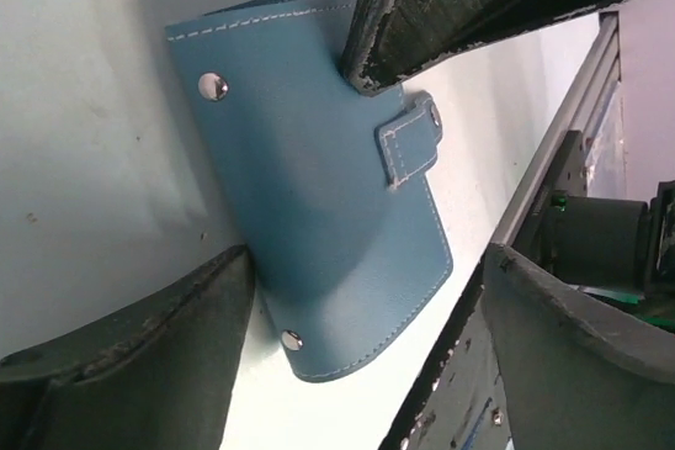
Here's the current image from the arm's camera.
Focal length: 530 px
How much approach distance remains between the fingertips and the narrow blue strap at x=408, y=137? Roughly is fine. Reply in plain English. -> Roughly 4 cm.
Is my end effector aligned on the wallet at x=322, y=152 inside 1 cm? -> no
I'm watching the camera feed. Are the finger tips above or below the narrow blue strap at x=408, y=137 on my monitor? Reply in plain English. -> In the 2D image, the finger tips are below the narrow blue strap at x=408, y=137.
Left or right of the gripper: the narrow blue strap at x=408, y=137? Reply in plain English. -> My answer: right.
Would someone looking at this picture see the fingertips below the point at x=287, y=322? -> No.
